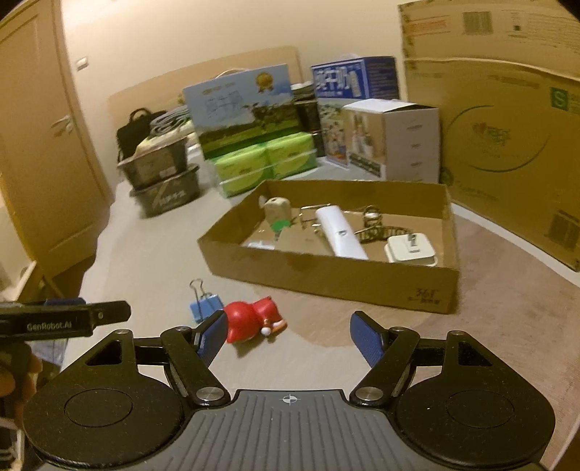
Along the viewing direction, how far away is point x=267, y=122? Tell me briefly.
Looks like 64.5 cm.
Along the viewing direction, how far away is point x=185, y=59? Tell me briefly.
Looks like 133.1 cm.
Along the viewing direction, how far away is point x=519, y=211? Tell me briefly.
Looks like 31.2 cm.
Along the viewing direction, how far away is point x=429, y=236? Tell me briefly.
Looks like 37.8 cm.
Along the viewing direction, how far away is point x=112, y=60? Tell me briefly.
Looks like 111.1 cm.
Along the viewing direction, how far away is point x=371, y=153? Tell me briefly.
Looks like 42.3 cm.
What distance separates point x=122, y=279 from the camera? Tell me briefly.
Close to 44.2 cm.
